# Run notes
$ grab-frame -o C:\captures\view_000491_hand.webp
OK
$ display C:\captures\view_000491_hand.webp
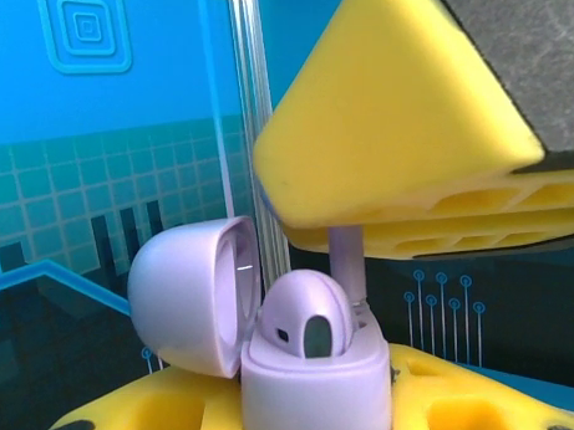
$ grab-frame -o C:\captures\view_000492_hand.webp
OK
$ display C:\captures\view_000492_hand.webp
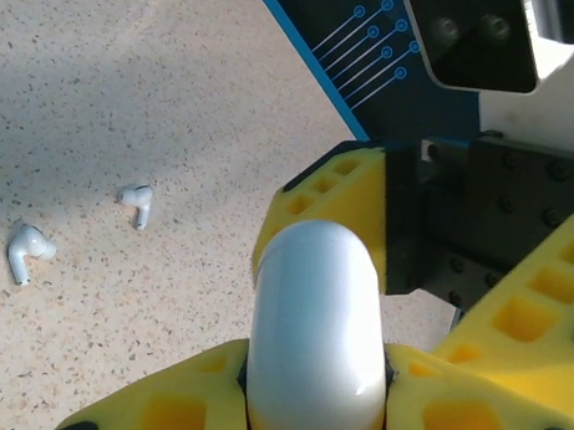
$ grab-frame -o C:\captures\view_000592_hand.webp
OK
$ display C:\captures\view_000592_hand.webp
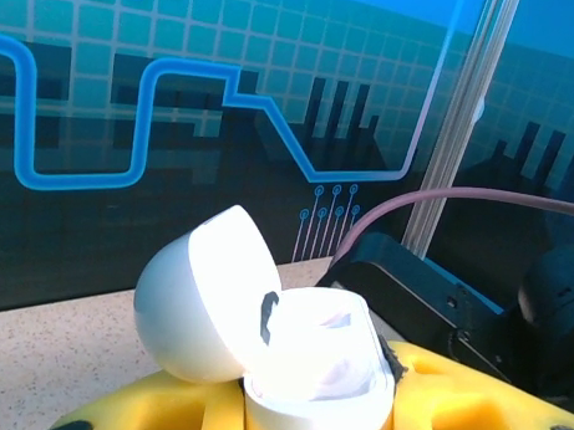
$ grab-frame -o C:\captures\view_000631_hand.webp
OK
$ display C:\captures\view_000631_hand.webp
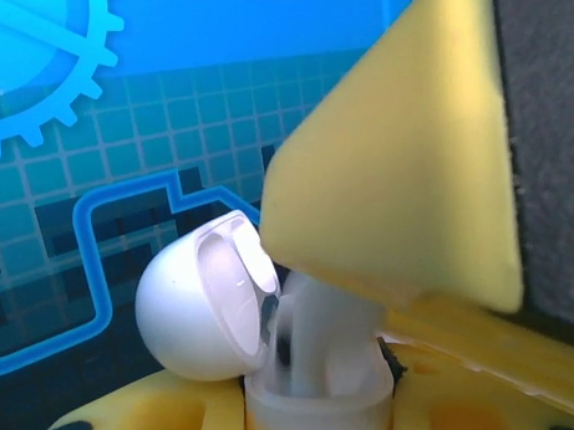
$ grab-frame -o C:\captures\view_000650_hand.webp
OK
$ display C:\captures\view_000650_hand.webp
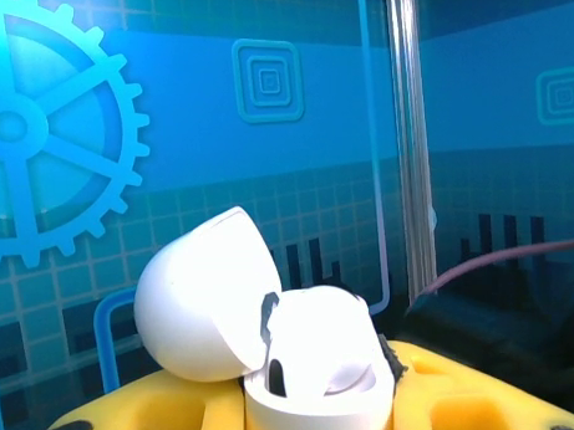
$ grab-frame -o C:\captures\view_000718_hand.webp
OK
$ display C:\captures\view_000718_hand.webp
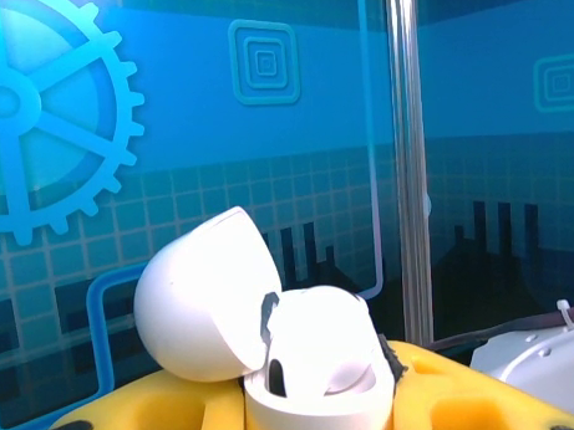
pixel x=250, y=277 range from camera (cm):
8
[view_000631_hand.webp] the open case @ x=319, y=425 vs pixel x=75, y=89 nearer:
open case @ x=319, y=425
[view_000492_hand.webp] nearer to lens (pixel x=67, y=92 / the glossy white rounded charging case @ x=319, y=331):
glossy white rounded charging case @ x=319, y=331
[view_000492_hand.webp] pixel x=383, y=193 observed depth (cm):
17
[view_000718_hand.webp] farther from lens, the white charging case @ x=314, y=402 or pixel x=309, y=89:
pixel x=309, y=89
